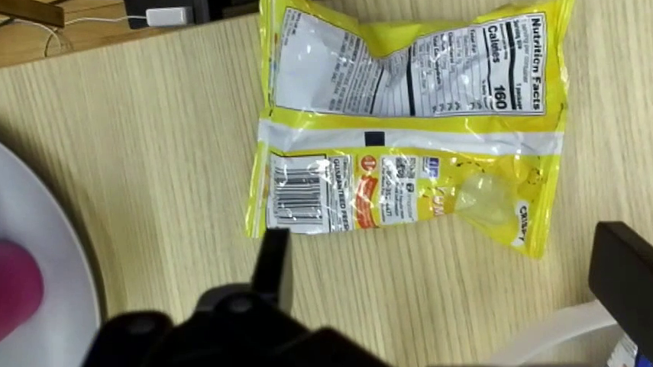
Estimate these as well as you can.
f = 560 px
Camera-to-point at x=218, y=161 range in meters?
0.328 m
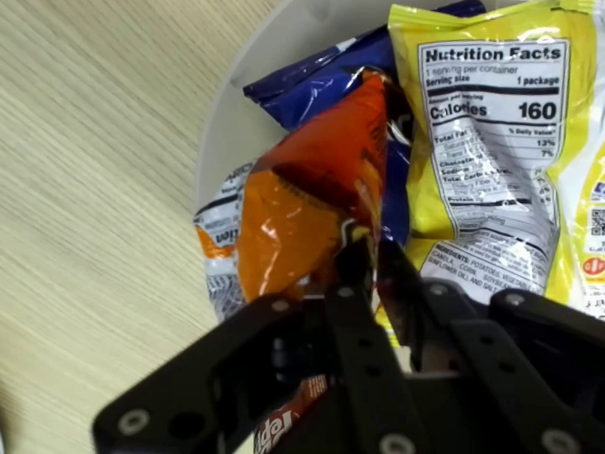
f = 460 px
Camera-to-dark blue bag at x=316, y=94 range in meters?
0.181 m
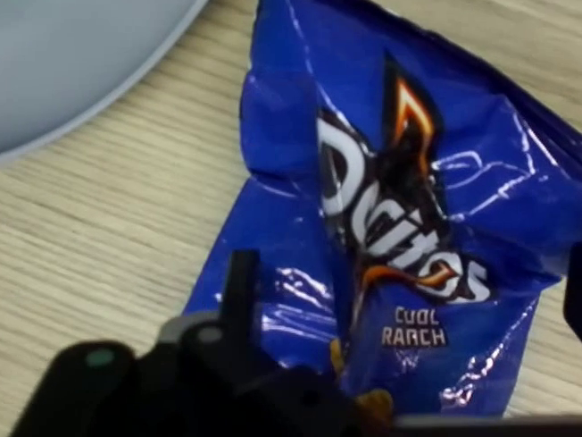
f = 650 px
Camera-to-point at x=525, y=394 range in meters?
0.220 m
